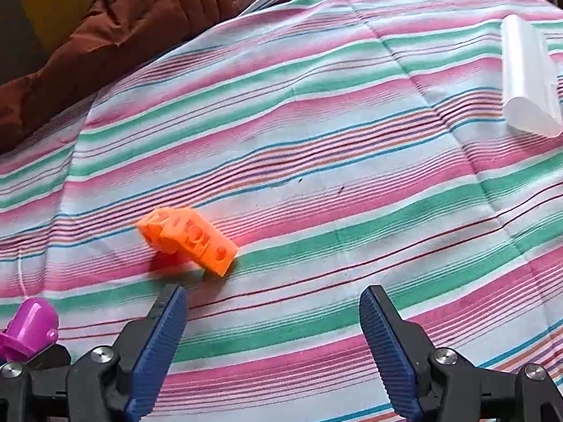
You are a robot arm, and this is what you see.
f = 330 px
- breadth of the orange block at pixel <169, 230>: 2.2 centimeters
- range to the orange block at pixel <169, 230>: 17.1 centimeters
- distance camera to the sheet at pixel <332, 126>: 23.4 centimeters
